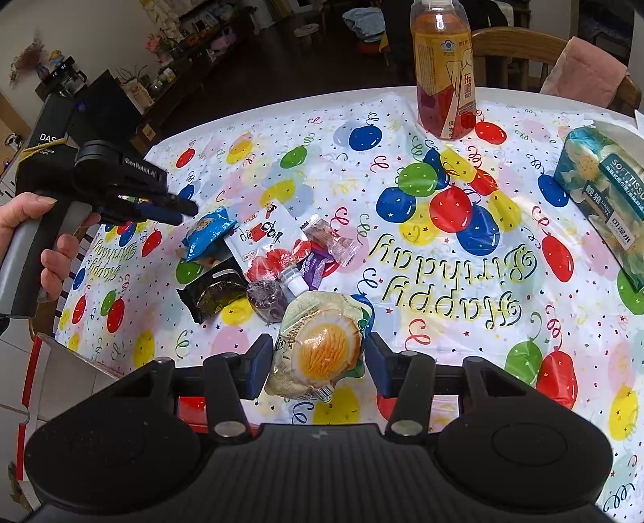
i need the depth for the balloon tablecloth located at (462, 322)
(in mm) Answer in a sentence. The camera is separated from the balloon tablecloth located at (462, 322) by 220 millimeters.
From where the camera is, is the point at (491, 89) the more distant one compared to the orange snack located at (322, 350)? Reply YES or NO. YES
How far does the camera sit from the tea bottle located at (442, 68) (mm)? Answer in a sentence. The camera sees the tea bottle located at (442, 68) at a depth of 237 millimeters.
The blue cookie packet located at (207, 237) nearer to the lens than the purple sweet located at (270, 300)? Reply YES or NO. NO
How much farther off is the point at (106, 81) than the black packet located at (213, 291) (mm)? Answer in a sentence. The point at (106, 81) is more remote from the camera than the black packet located at (213, 291) by 1207 millimeters.
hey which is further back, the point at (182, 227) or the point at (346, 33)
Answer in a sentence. Measured from the camera, the farther of the point at (182, 227) and the point at (346, 33) is the point at (346, 33).
